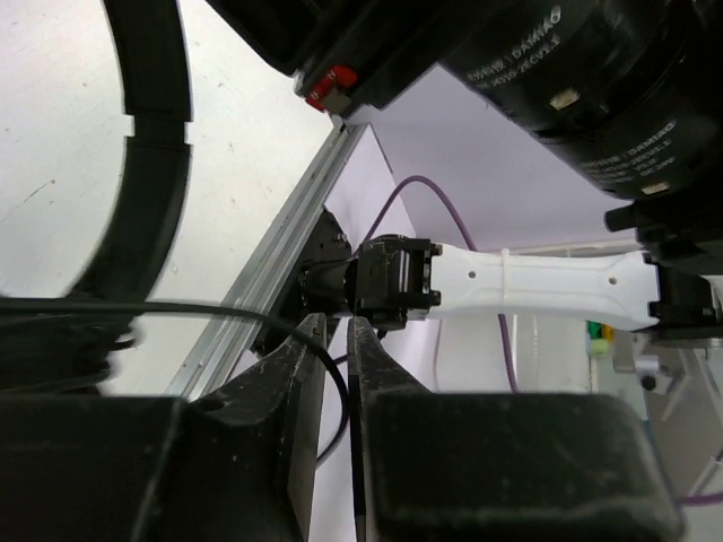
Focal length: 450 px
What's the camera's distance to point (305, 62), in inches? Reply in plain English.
The estimated depth of point (305, 62) from the camera is 5.0 inches.
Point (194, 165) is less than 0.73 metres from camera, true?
yep
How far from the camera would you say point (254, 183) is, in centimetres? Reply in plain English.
Point (254, 183) lies at roughly 43.4 centimetres from the camera.
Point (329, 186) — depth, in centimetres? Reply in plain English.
Relative to the camera, point (329, 186) sits at a depth of 55.7 centimetres.
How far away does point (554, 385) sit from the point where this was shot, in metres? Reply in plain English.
The camera sees point (554, 385) at a depth of 2.396 metres.
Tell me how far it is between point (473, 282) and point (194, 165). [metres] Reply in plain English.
The distance of point (473, 282) from point (194, 165) is about 0.262 metres.
